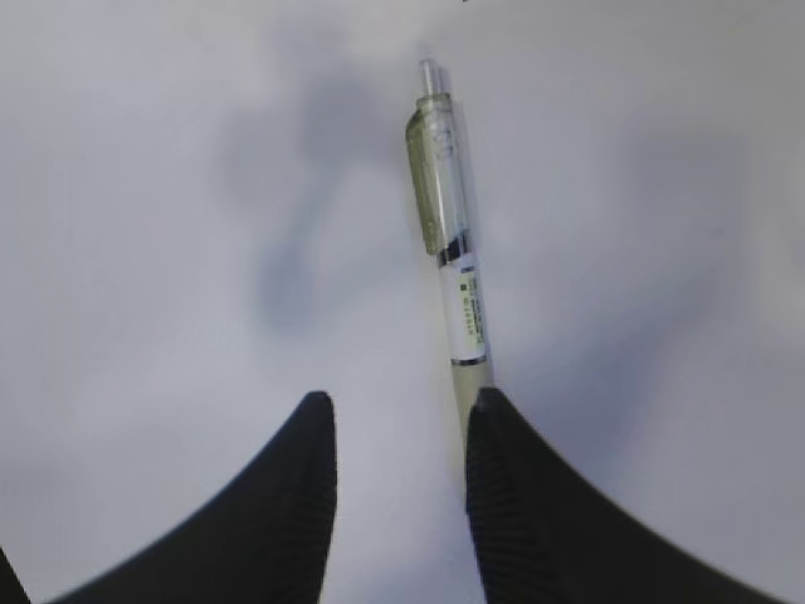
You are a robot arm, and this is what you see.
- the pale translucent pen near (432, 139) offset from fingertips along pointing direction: 98 mm
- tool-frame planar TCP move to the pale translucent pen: 13 mm right, 32 mm up
